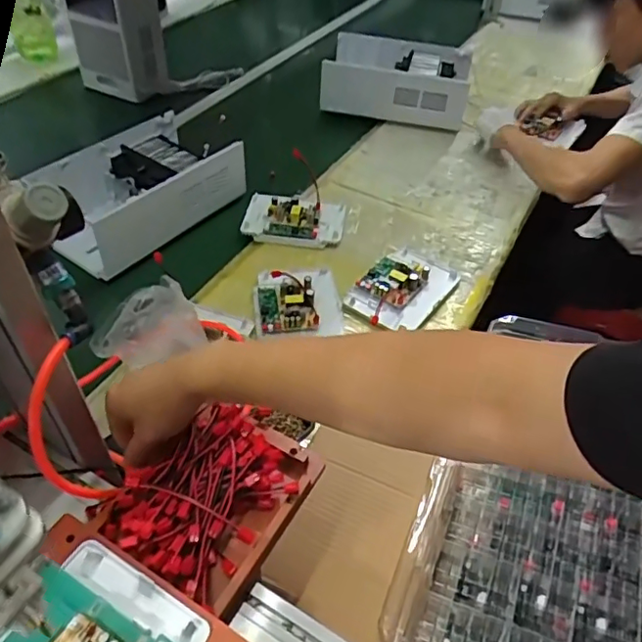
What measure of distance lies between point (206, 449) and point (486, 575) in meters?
0.270

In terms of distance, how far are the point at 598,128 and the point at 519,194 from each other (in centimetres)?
35.8

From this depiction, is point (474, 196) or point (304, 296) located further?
point (474, 196)

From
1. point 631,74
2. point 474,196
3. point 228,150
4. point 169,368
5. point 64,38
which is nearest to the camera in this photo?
point 169,368

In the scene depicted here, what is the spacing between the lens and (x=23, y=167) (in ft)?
5.656

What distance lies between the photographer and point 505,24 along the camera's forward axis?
71.80 inches

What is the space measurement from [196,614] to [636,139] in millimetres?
1018

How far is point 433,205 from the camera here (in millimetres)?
1127

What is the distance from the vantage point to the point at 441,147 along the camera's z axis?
4.281 ft

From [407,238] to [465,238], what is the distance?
10.9 centimetres

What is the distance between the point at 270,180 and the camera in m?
1.195

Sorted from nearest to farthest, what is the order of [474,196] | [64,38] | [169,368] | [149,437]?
[169,368] < [149,437] < [474,196] < [64,38]

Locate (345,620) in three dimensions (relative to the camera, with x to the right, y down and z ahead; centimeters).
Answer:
(2.6, 30.7, 57.9)

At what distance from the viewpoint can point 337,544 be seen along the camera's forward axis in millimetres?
626

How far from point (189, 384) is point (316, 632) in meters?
0.233

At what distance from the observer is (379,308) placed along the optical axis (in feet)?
2.981

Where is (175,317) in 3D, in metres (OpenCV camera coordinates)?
(-0.173, -0.004, 0.674)

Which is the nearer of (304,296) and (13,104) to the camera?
(304,296)

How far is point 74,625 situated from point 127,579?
0.149 feet

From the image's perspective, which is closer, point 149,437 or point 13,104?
point 149,437

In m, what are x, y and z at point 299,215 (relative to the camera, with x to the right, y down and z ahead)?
(-0.039, -0.194, 1.042)

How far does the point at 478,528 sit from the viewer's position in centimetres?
51.0

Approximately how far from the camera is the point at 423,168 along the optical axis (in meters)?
1.242
